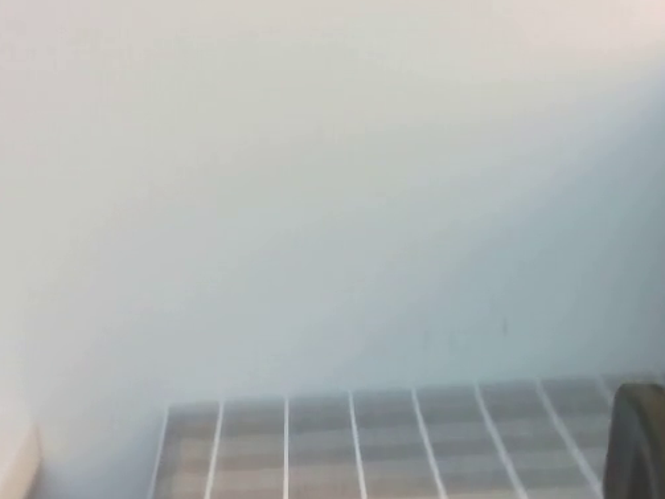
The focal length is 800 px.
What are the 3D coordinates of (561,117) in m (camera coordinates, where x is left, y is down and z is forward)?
(-0.166, -0.096, 0.576)

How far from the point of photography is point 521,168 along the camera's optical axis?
58.5cm

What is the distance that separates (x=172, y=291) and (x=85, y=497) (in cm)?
18.0

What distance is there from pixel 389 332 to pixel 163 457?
187mm

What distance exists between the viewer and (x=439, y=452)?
562 mm

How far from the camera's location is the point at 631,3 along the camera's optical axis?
55.5 centimetres

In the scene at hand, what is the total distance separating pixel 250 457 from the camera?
56.9cm

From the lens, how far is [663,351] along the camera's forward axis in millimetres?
648

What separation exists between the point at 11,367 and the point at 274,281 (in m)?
0.198

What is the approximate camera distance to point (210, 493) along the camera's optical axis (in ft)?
1.747

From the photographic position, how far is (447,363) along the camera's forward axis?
2.065ft

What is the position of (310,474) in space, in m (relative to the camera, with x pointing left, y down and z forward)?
(0.015, 0.153, 0.547)

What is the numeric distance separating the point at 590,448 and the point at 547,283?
0.419 feet

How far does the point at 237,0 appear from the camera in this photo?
0.526m

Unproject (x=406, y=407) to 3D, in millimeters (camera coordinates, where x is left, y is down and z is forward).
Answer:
(-58, 123, 623)

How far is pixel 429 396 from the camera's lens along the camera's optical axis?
636 millimetres

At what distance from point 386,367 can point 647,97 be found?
281 millimetres

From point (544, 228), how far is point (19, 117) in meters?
0.380
